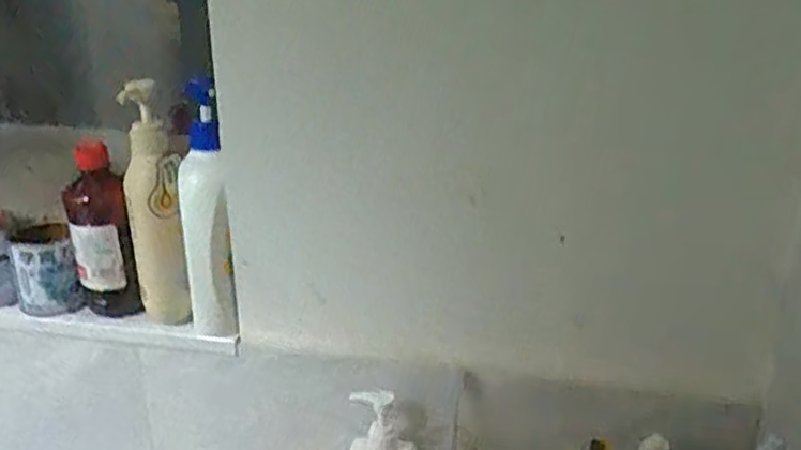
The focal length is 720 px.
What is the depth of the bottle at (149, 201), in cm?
70.5
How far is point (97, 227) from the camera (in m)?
0.71
